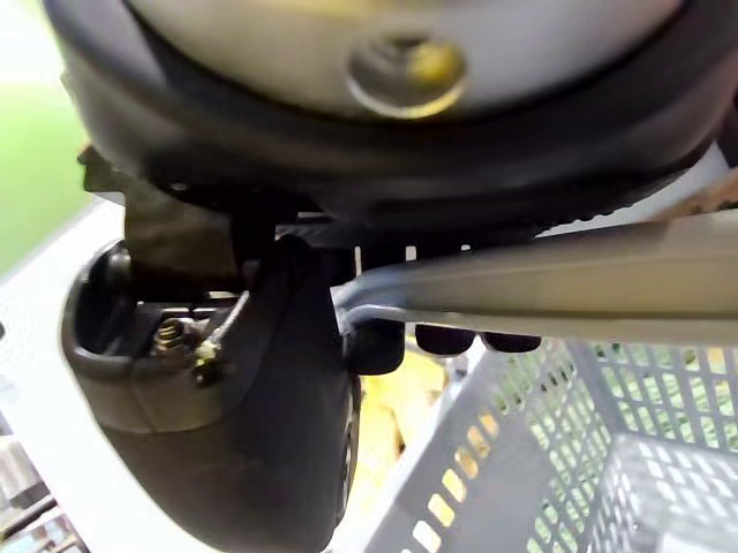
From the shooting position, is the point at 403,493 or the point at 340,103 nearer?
the point at 340,103

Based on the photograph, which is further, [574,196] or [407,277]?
[407,277]

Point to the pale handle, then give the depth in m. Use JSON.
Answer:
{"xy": [552, 282], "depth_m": 0.059}

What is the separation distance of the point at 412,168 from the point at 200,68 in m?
0.03

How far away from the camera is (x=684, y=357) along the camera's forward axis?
23.7 centimetres

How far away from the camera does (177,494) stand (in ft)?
0.21

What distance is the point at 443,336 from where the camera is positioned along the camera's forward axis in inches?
4.62

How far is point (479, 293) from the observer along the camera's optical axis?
0.230 ft

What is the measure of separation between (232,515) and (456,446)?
6.30 inches

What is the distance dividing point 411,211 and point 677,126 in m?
0.04

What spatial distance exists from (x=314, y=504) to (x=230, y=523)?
0.059 ft

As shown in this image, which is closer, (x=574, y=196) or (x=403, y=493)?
(x=574, y=196)

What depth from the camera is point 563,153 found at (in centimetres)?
5.1

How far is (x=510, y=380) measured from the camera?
0.23 metres

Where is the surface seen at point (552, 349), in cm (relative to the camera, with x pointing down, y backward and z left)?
(4.9, -25.3, -12.9)

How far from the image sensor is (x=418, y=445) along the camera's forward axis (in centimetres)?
18.7

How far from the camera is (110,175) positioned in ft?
0.20

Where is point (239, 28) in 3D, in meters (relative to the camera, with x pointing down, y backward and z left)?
(-0.030, -0.040, 0.016)
